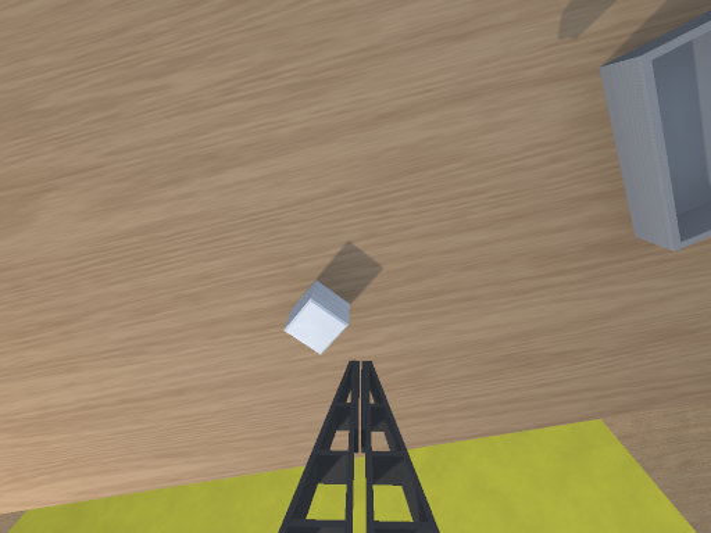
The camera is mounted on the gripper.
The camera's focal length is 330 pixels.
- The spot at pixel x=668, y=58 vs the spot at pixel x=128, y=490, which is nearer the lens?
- the spot at pixel x=668, y=58
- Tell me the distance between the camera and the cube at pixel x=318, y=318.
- around 24.8 cm
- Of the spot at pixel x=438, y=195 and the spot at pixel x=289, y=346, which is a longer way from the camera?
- the spot at pixel x=289, y=346
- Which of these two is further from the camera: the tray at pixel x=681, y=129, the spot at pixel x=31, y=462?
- the spot at pixel x=31, y=462
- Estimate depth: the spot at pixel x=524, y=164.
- around 23.9 cm
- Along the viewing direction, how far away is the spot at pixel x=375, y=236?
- around 26.1 cm
